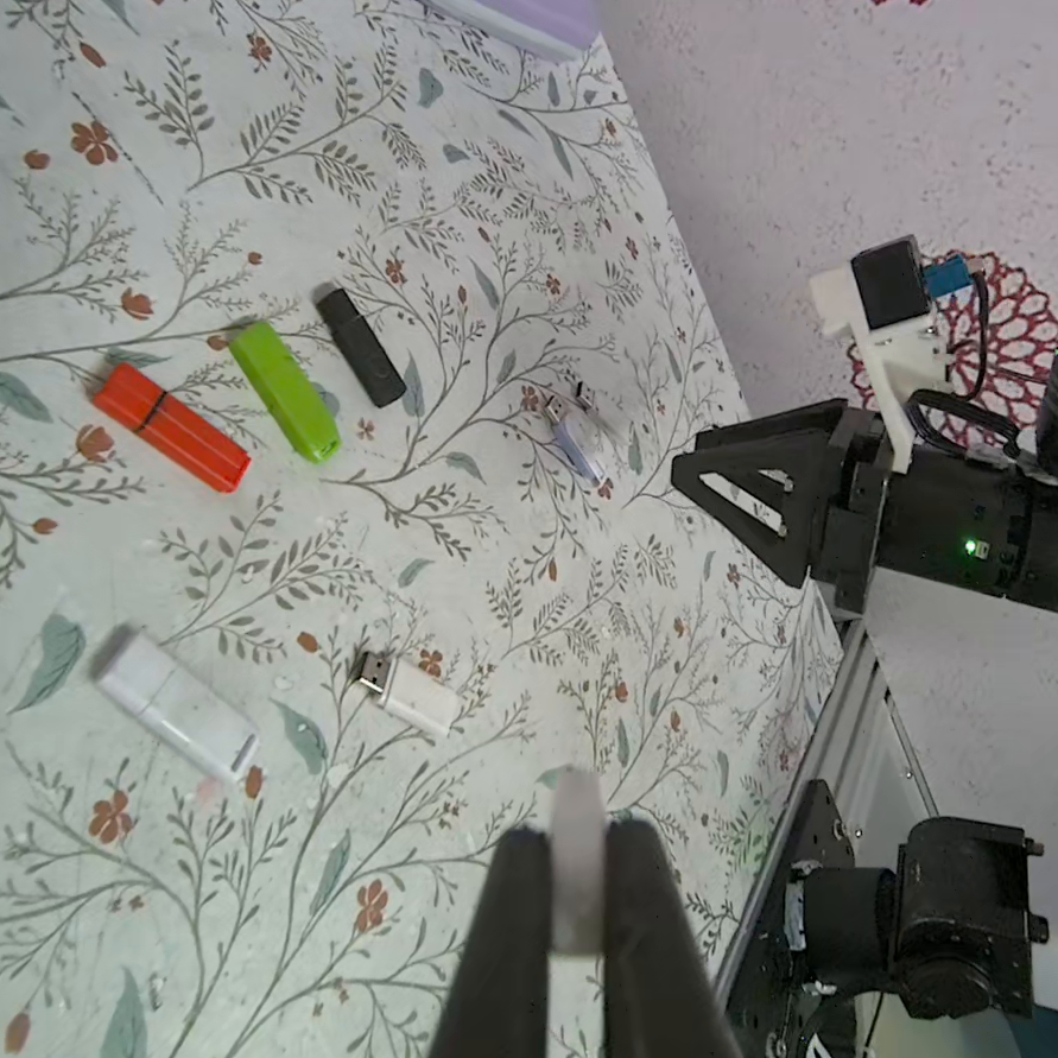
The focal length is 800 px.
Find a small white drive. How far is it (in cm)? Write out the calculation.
Position in the image: (149, 684)
Edges: (111, 654), (249, 763)
Size in the image = √((249 - 111)² + (763 - 654)²) = 176 px
True size ≈ 5.5 cm
Distance = focal length · true size / size in the image = 800 · 5.5 / 176 = 25.0 cm
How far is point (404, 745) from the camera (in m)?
0.321
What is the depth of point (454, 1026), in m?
0.064
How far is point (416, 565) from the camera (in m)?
0.350
